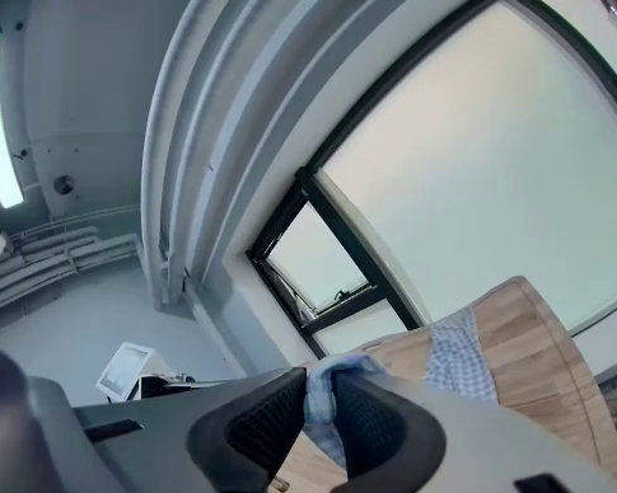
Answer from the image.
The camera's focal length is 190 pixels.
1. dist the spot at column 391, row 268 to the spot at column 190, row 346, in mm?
2133 millimetres
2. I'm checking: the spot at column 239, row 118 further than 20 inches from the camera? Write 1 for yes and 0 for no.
1
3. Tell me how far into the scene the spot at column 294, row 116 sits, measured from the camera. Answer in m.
0.857 metres
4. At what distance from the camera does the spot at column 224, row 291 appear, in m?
1.701 metres
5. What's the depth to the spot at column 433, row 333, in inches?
22.2 inches
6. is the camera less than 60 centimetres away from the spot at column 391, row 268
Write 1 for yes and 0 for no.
0
